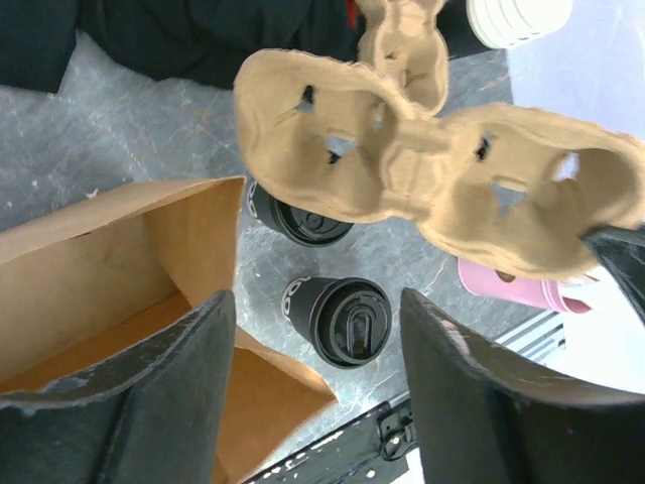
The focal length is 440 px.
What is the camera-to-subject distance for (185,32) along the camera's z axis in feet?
1.298

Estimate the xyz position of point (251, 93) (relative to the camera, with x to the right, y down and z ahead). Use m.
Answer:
(-0.039, -0.082, 0.241)

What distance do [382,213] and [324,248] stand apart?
10.70 inches

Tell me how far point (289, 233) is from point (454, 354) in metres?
0.302

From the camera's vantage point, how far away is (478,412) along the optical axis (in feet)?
0.240

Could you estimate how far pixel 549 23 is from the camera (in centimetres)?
45.7

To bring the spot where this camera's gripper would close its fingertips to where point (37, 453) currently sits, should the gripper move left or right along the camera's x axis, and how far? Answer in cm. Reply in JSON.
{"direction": "left", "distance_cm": 3.0}

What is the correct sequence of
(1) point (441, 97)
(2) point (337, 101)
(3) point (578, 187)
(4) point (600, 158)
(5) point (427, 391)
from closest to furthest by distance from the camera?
(5) point (427, 391) < (4) point (600, 158) < (3) point (578, 187) < (2) point (337, 101) < (1) point (441, 97)

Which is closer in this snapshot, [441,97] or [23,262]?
[23,262]

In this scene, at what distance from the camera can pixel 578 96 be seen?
625 mm

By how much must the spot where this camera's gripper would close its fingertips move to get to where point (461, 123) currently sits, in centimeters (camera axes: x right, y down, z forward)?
(6.7, -7.4, 5.3)

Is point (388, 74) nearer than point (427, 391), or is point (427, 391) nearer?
point (427, 391)

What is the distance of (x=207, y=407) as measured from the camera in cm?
10.7

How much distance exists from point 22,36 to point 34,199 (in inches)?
5.21

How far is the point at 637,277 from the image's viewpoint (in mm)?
212

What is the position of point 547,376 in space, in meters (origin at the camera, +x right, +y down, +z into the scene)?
(0.040, 0.024, 0.077)

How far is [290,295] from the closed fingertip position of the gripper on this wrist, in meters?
0.335

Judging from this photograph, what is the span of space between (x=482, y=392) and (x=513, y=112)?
15.3 cm

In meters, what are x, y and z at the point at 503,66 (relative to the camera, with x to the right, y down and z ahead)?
(0.274, -0.267, 0.658)

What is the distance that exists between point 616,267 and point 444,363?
17.2 cm

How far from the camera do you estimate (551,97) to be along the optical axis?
658 mm

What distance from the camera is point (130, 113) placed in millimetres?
415

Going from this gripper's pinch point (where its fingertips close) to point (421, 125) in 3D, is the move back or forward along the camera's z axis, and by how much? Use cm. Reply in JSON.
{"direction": "forward", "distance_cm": 6.1}

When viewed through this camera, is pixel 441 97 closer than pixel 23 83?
No

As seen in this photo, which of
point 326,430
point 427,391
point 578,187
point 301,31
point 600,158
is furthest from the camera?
point 326,430

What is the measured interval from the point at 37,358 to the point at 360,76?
0.381 m

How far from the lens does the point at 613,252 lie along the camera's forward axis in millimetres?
210
